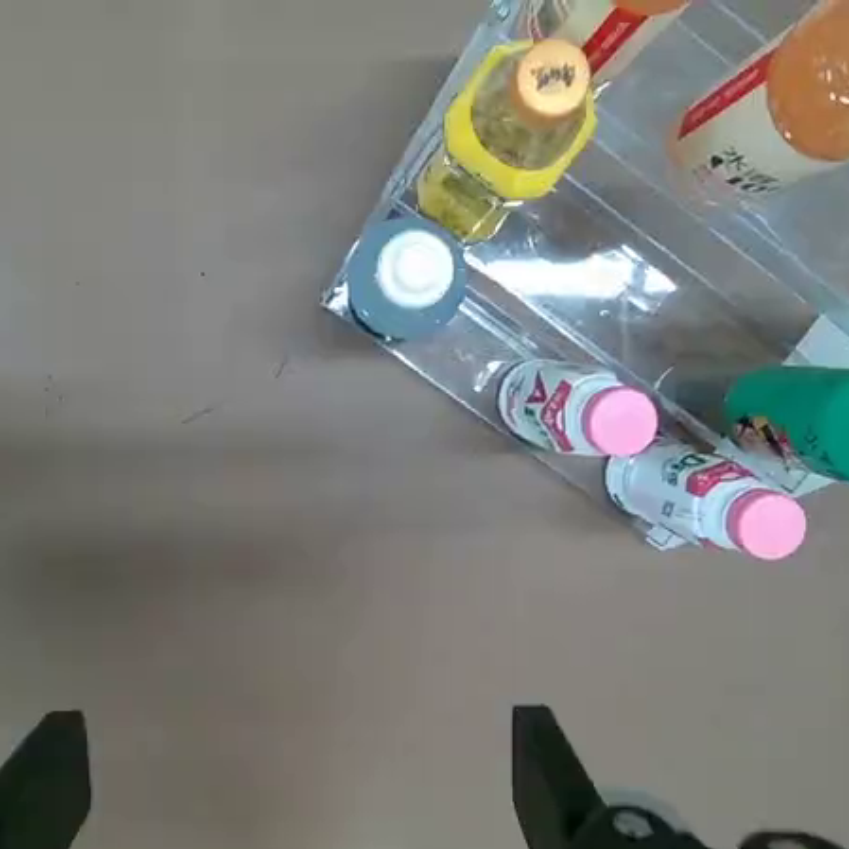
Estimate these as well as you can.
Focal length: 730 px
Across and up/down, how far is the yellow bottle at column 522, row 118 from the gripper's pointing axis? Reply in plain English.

Go 0.079 meters to the right and 0.174 meters up.

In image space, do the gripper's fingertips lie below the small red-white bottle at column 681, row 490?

Yes.

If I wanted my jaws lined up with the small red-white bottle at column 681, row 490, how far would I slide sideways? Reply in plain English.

Something like 0.230 meters to the right.

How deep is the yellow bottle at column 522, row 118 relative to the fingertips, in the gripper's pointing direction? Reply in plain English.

0.160 meters from the fingertips.

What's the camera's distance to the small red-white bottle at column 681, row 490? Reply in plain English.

About 0.484 meters from the camera.

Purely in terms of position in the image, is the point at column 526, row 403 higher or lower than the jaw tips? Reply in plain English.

In the image, the point at column 526, row 403 appears higher than the jaw tips.

